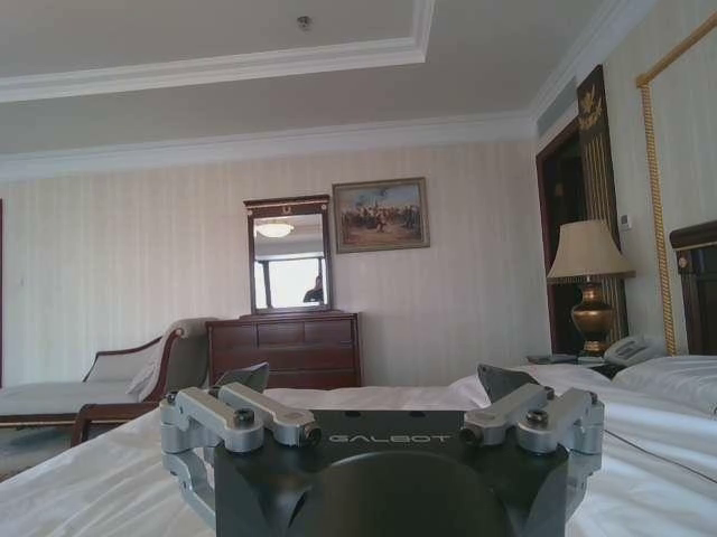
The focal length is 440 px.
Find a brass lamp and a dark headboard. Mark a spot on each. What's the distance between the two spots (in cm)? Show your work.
Brass lamp: pixel (588, 254), depth: about 225.4 cm
Dark headboard: pixel (692, 243), depth: about 176.1 cm
Offset across the image: about 16.2 cm
Depth offset = 225.4 - 176.1 = 49.3 cm
Distance = sqrt(offset across the image^2 + depth offset^2) = sqrt(16.2^2 + 49.3^2) = 51.9 cm
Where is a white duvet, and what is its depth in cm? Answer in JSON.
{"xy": [108, 487], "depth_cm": 86.0}
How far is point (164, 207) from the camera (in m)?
3.851
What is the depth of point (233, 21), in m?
2.470
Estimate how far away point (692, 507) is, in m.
0.512
